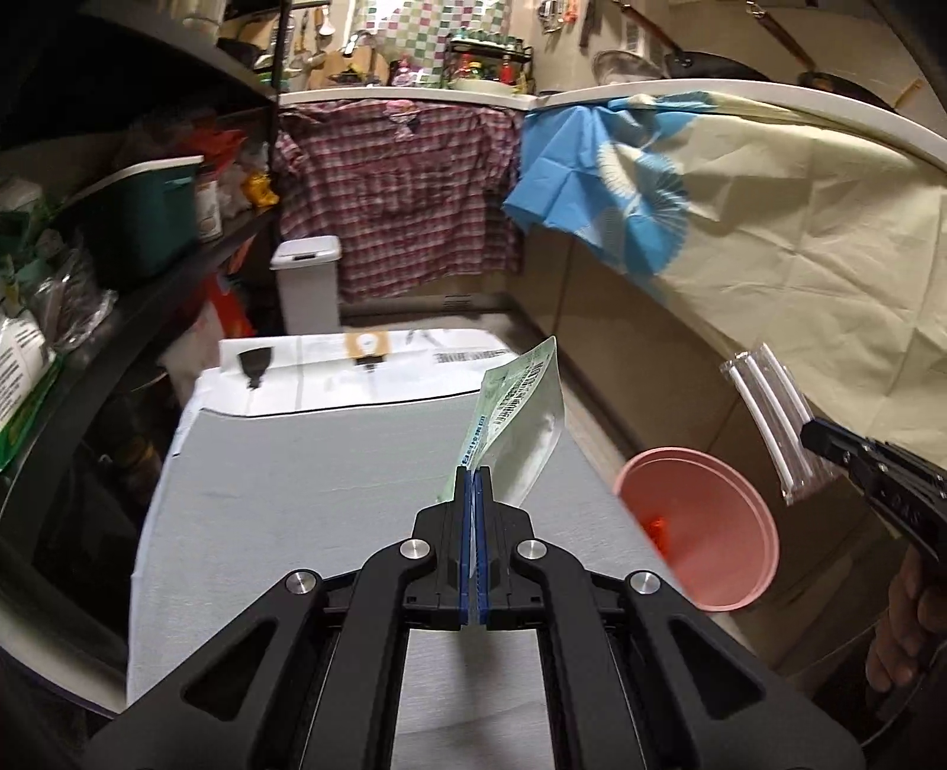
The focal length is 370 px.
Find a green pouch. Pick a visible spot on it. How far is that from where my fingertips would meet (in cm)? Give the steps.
Where the fingertips would meet: at (473, 480), depth: about 13.1 cm
Green pouch: at (520, 427), depth: about 14.7 cm
Forward = object depth - fingertip depth = 14.7 - 13.1 = 1.6 cm
Right of the fingertips: about 1.9 cm
Down from the fingertips: about -1.8 cm
Straight-line distance = sqrt(forward^2 + right^2 + down^2) = sqrt(1.6^2 + 1.9^2 + (-1.8)^2) = 3.1 cm
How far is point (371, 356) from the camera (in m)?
0.481
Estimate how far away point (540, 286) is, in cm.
111.4
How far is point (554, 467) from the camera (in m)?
0.360
